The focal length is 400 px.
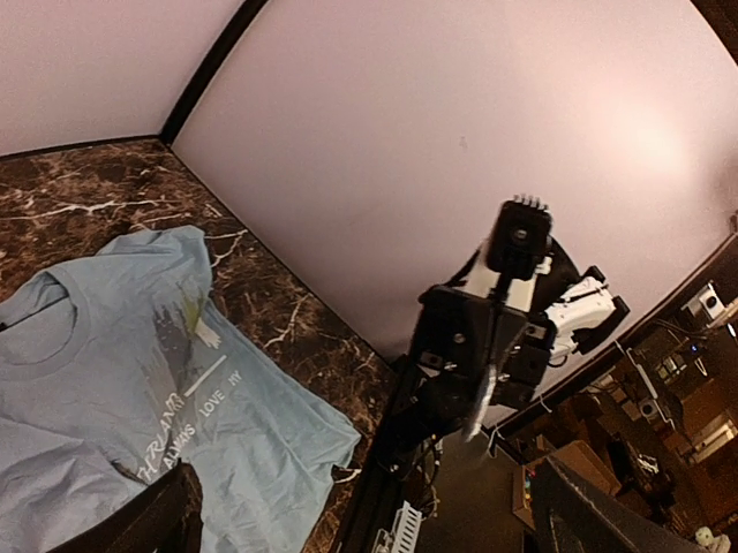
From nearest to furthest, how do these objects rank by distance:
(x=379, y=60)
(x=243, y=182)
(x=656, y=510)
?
1. (x=379, y=60)
2. (x=243, y=182)
3. (x=656, y=510)

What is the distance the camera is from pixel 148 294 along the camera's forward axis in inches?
16.76

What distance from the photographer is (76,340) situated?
13.68 inches

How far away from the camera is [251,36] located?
2.274ft

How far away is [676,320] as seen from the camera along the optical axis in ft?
2.009

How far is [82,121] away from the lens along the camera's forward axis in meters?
0.545

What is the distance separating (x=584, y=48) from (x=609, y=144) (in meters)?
0.177

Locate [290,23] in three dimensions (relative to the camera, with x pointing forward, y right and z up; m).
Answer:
(0.664, -0.137, 0.503)

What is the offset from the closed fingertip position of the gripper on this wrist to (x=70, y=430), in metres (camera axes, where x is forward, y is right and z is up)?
(0.179, -0.262, -0.083)

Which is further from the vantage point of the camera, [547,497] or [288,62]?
[288,62]

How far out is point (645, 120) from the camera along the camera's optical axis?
0.541m

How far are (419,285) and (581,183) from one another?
36.7 cm

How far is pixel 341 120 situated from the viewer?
705 mm

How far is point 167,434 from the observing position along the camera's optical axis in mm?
345

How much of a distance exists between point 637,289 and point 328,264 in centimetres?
63.0

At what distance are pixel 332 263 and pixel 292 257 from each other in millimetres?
90

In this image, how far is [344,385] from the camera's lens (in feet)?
2.076

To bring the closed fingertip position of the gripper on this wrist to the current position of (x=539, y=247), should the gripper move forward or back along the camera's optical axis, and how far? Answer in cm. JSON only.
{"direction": "forward", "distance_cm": 14.3}

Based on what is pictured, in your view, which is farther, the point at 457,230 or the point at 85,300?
the point at 457,230

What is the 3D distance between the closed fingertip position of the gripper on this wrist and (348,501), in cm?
44.8

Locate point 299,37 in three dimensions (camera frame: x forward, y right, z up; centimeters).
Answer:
(67.0, -11.7, 47.0)

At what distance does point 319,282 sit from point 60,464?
638 mm

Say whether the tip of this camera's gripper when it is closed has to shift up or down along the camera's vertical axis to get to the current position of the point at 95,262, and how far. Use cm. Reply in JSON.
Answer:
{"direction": "up", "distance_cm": 7.3}

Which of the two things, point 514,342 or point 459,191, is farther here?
point 459,191

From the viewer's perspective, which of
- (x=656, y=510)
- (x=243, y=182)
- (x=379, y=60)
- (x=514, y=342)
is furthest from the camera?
(x=656, y=510)

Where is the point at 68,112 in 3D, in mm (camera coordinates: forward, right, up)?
(500, -489, 279)

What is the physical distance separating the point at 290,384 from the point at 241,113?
56.0 cm
